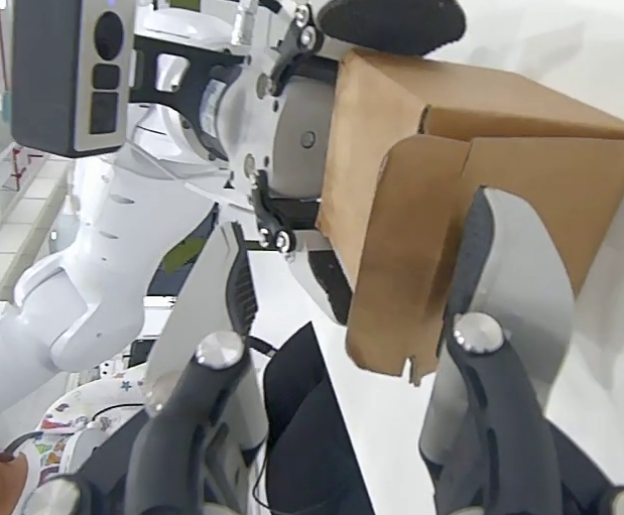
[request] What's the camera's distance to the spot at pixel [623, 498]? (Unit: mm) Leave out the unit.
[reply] 64
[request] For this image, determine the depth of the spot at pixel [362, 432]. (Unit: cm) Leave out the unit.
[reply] 42.1
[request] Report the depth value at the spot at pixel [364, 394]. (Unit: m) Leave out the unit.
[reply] 0.414
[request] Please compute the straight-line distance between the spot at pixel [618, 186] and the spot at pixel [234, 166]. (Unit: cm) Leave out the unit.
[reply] 17.7
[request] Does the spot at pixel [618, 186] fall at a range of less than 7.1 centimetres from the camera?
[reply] No.
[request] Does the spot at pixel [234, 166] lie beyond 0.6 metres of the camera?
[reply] No.
